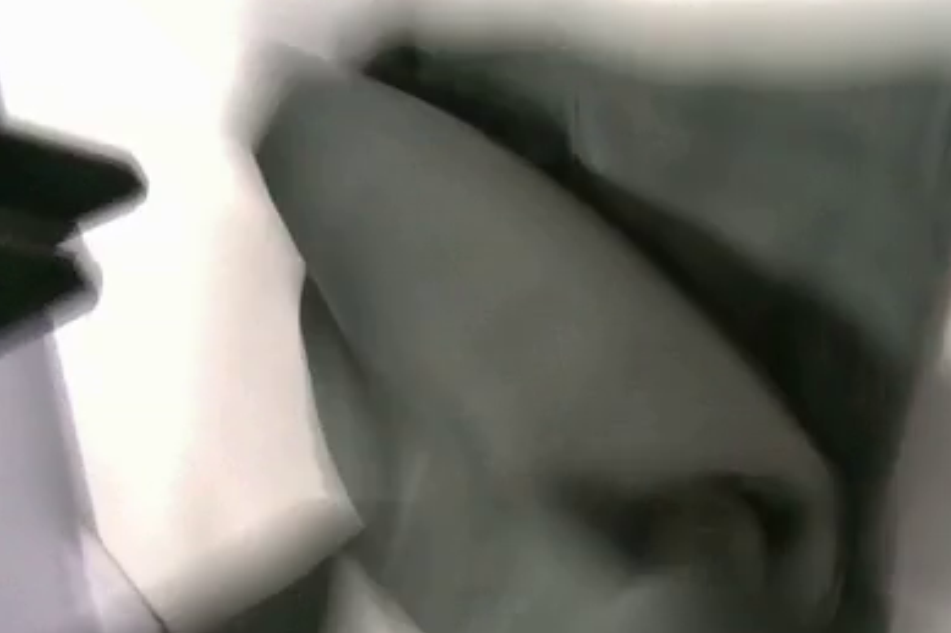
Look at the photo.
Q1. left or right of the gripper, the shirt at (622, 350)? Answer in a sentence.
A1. With respect to the fingers, the shirt at (622, 350) is located on the right.

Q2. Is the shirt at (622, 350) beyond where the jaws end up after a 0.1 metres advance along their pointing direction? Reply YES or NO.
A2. NO.

